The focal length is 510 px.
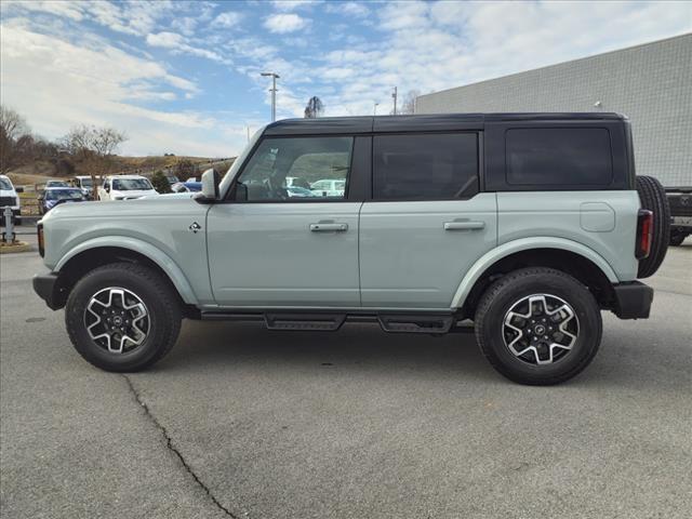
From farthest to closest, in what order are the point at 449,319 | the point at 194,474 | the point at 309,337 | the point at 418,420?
the point at 309,337 → the point at 449,319 → the point at 418,420 → the point at 194,474

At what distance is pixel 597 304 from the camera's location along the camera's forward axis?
381 centimetres

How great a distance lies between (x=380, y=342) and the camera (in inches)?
194

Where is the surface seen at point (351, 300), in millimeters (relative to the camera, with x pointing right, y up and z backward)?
(46, -315, -3938)

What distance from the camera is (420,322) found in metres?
3.87

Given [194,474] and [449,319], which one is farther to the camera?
[449,319]

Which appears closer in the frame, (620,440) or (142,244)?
(620,440)

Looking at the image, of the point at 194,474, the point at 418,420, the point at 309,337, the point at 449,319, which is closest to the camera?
the point at 194,474

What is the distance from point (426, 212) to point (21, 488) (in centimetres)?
294

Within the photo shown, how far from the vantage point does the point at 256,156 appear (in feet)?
13.2

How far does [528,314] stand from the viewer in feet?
12.1

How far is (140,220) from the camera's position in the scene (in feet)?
13.3

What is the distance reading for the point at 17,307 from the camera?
6461 millimetres

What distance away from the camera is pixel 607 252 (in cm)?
362

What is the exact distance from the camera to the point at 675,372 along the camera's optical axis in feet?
13.4

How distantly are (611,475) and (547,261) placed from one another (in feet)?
5.58

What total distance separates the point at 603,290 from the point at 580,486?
5.92ft

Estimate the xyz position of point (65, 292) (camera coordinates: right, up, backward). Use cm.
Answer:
(-241, -28, -435)

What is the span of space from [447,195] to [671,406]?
211cm

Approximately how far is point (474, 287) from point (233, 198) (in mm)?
2015

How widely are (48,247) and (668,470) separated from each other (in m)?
4.58

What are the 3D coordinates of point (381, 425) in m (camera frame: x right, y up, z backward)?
(0.22, -1.04, -3.18)

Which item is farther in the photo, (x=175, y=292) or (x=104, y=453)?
(x=175, y=292)
